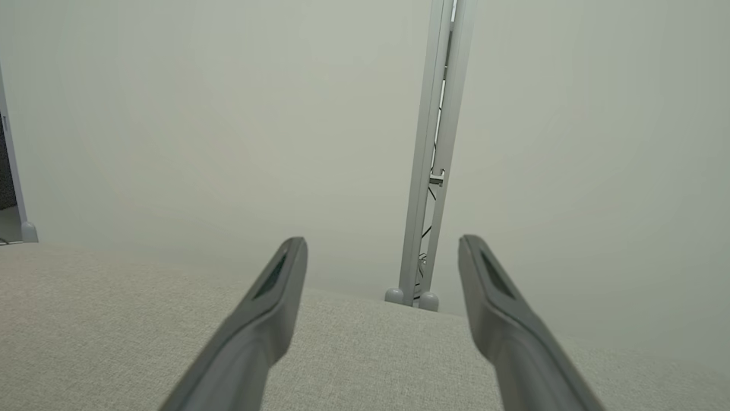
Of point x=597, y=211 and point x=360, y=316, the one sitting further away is point x=597, y=211.
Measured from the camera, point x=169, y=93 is 76 centimetres away.
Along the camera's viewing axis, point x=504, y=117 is 64 centimetres out.
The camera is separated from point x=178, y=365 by 32 centimetres.
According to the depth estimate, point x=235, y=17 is 69 centimetres from the camera.
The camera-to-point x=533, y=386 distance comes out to 6 centimetres.
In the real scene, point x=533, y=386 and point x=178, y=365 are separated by 34 centimetres, point to point.
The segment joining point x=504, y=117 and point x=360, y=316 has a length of 43 centimetres.
